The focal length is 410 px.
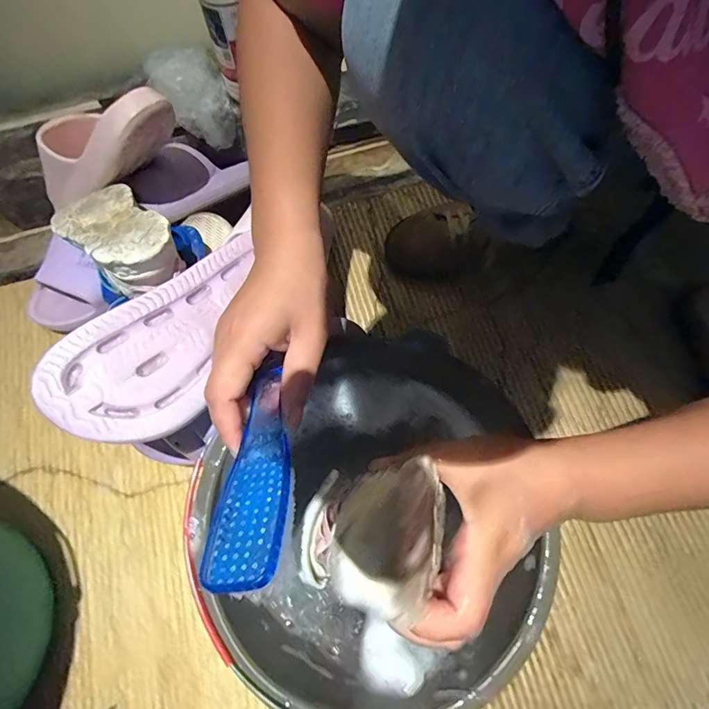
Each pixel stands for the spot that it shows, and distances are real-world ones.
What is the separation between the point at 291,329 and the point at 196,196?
33.5 cm

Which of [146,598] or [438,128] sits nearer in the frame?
[438,128]

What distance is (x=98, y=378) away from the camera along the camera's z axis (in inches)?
11.70

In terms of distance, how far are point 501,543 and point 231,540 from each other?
146mm

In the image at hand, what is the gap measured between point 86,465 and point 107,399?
10.57 inches

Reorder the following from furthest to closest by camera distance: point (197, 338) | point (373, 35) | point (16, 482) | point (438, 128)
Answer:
1. point (16, 482)
2. point (197, 338)
3. point (438, 128)
4. point (373, 35)

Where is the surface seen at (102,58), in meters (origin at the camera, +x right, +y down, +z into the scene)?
(-0.337, -0.395, 0.542)

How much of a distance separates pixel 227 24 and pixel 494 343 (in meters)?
0.48

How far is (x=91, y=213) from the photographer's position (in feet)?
1.26

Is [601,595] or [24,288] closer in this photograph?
[601,595]

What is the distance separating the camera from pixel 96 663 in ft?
1.41

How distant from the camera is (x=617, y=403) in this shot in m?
0.50

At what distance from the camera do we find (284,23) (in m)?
0.30

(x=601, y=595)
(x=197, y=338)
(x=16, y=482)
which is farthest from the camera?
(x=16, y=482)

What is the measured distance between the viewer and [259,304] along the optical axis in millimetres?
251

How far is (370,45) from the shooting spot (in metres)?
0.21

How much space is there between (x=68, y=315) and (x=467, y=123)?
0.54m

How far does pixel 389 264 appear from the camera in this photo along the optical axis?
56.5 cm

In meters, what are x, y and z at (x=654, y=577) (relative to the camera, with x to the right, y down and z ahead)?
(0.324, 0.241, 0.439)

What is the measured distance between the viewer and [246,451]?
252 millimetres

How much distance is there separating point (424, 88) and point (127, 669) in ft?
1.92

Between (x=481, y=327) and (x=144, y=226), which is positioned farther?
(x=481, y=327)

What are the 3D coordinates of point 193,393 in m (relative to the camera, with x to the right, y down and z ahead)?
(-0.128, 0.031, 0.323)
